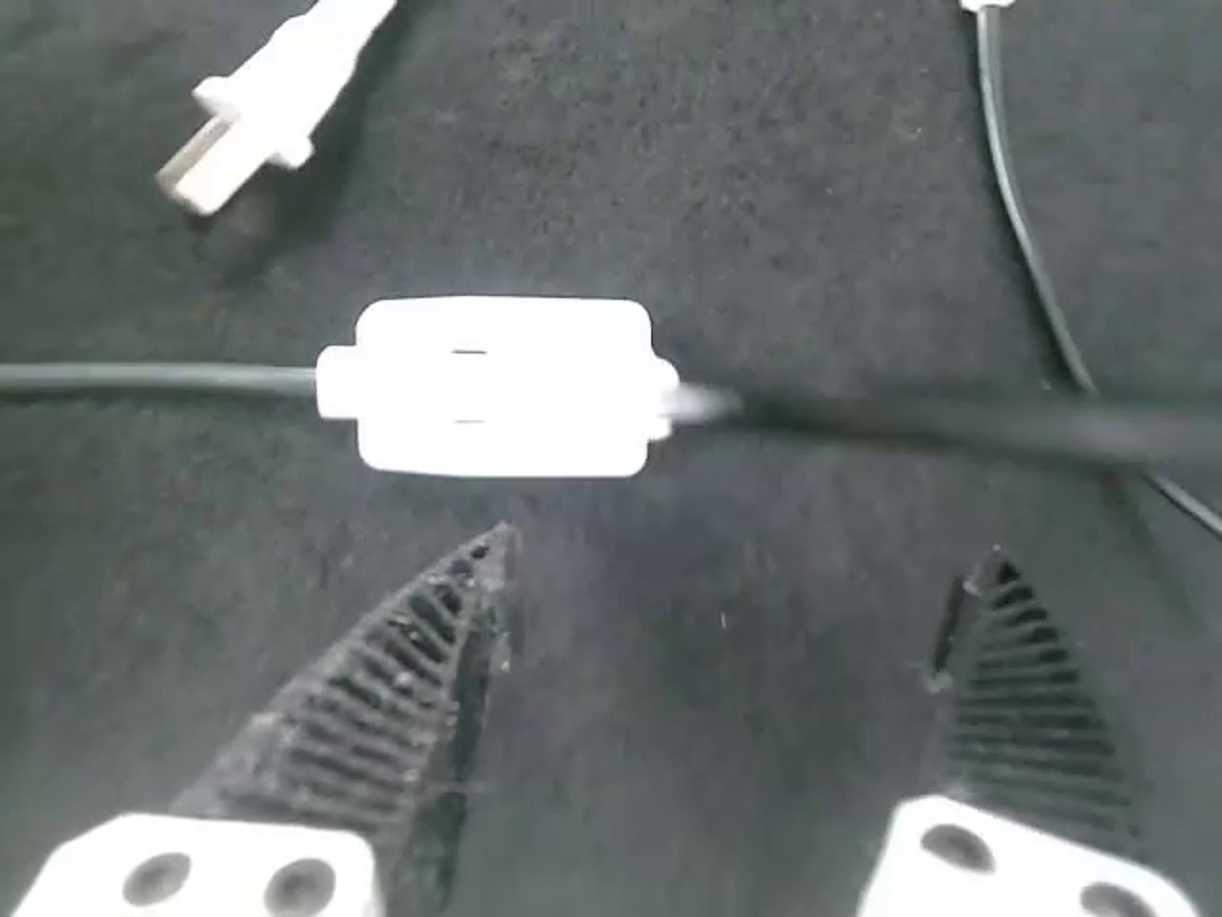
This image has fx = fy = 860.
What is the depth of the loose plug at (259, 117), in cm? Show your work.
True span ≈ 4.5 cm
Endpoints: (161, 188), (374, 35)
Apparent span = sqrt((374 - 161)^2 + (188 - 35)^2) = 262 px
Distance = focal length * true span / apparent span = 860 * 4.5 / 262 = 14.8 cm
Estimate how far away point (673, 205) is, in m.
0.164
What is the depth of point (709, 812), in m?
0.180
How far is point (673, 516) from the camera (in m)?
0.172
